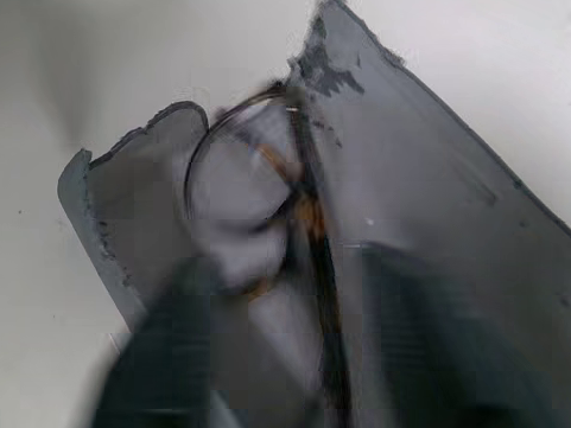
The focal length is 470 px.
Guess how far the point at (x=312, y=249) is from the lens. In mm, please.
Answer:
147 mm
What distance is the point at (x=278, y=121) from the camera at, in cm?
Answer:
16.3 cm
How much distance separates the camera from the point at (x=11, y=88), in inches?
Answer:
7.4 in
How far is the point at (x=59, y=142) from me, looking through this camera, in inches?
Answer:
6.9 in
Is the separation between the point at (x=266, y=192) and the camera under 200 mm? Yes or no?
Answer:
Yes
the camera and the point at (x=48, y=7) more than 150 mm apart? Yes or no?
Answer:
Yes
